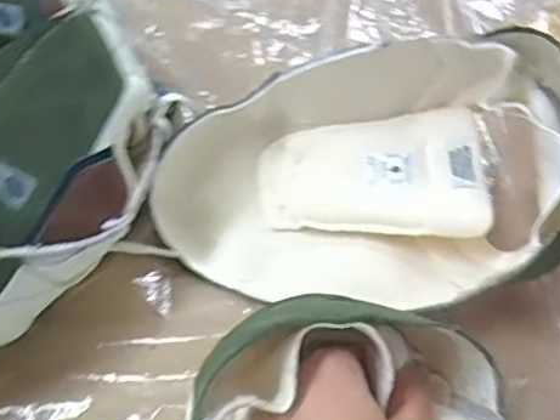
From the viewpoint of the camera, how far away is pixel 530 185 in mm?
428

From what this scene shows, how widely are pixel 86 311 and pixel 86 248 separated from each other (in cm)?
7.5

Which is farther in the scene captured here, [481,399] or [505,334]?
[505,334]

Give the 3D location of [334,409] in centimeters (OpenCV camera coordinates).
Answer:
(2.2, 8.2, 29.7)

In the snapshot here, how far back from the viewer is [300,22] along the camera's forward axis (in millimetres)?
563

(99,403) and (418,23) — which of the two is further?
(418,23)

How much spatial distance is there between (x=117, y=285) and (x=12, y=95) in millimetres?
131

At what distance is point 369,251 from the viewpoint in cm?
41.3

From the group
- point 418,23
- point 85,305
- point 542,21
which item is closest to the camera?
point 85,305

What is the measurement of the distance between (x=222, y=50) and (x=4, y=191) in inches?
9.28

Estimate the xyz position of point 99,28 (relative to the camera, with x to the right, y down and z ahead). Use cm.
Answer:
(-9.3, -9.4, 37.6)

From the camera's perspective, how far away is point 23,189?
359mm

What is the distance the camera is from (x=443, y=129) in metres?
0.434

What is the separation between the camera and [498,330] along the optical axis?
0.399 metres

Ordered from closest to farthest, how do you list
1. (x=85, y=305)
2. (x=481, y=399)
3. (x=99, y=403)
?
1. (x=481, y=399)
2. (x=99, y=403)
3. (x=85, y=305)

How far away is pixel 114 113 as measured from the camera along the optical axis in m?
0.364

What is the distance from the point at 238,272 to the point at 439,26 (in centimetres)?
26.6

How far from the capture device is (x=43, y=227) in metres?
0.361

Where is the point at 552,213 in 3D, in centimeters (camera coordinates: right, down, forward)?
(13.6, 0.2, 35.7)

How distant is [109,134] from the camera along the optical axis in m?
0.361

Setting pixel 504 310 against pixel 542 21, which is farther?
pixel 542 21

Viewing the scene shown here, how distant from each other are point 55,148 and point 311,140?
161mm

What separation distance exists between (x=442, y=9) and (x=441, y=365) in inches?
12.05
